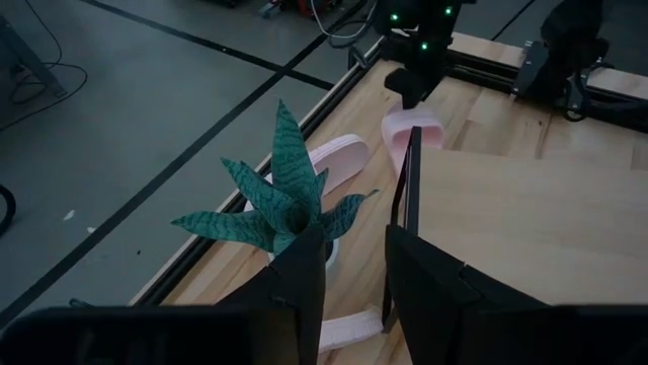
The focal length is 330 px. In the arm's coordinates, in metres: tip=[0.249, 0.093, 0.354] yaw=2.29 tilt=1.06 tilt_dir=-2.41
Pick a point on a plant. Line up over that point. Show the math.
Plant: at (253, 224)
Where the gripper would land: below the picture
Error right in the picture ≈ -0.096 m
Error up in the picture ≈ 0.148 m
Picture right, in the arm's axes = (cos(yaw), sin(yaw)) = (cos(2.29), sin(2.29)) = (-0.659, 0.752)
Picture up, in the arm's axes = (-sin(yaw), cos(yaw)) = (-0.752, -0.659)
Move = error right · picture right + error up · picture up = -0.096 · (-0.659, 0.752) + 0.148 · (-0.752, -0.659) = (-0.048, -0.170) m
New position = tip + move = (0.249, 0.093) + (-0.048, -0.170) = (0.201, -0.077) m
Length of the move = √((-0.048)² + (-0.170)²) = 0.177 m
Already lined up (within 0.02 m)? 0.177 ≥ 0.02, so no
